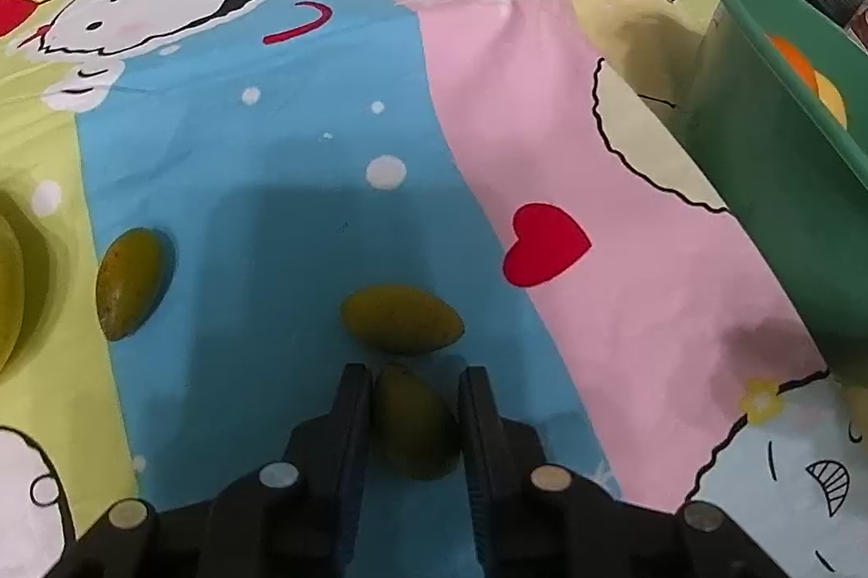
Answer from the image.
Suppose a sheet of paper hides the photo's left half. Would most of the green bowl at [785, 173] be hidden? -> no
Want the green bowl at [785, 173] closer to the image centre? Push it from which side, left or right? -> right
